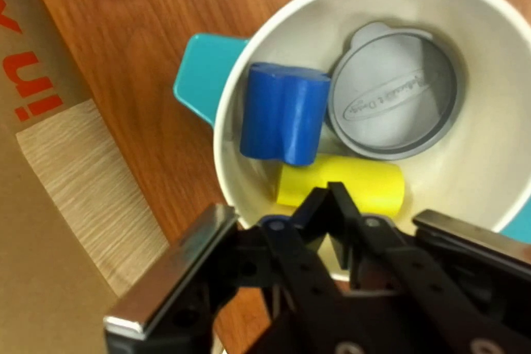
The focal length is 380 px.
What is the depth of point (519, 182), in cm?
14.8
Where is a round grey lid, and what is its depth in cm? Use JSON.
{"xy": [393, 95], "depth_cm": 19.4}
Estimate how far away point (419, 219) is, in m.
0.127
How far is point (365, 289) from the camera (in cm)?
12.0
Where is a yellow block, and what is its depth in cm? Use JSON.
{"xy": [371, 184], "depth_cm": 18.8}
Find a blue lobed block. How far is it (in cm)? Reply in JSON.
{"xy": [284, 113], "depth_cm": 16.0}
